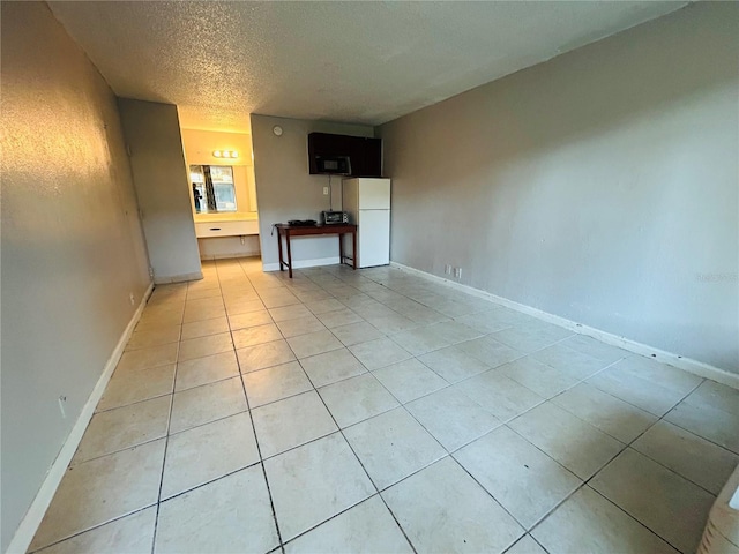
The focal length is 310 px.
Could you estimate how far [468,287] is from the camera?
377cm

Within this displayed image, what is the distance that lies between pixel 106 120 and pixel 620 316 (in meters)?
4.99

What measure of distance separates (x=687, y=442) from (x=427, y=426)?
4.21 feet

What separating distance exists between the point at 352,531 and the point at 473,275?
303 centimetres

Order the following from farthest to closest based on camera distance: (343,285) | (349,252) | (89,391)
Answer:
(349,252), (343,285), (89,391)

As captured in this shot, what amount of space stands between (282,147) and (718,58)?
4.48m

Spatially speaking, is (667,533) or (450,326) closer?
(667,533)

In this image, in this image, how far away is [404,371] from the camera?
2.12 metres

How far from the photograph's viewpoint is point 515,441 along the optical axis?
1521 millimetres

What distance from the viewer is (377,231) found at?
16.5 feet

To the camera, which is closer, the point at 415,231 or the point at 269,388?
the point at 269,388

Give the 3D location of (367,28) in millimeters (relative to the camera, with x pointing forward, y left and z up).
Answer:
(2148, 12, 1750)

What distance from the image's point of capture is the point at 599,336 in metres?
2.57

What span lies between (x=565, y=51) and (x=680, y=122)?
3.46 feet

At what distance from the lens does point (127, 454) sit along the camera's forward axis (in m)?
1.45

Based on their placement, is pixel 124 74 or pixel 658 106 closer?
pixel 658 106

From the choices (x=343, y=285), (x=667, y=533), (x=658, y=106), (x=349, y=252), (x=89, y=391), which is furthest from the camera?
(x=349, y=252)

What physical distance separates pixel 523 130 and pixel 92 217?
365cm

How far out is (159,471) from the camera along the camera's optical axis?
1354 mm

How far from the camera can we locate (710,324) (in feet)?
6.53

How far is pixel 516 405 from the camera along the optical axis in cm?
178

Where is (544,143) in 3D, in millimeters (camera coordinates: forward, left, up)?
(2750, -1575, 1200)

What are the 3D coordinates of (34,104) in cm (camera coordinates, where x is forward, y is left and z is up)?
(155, 170, 88)
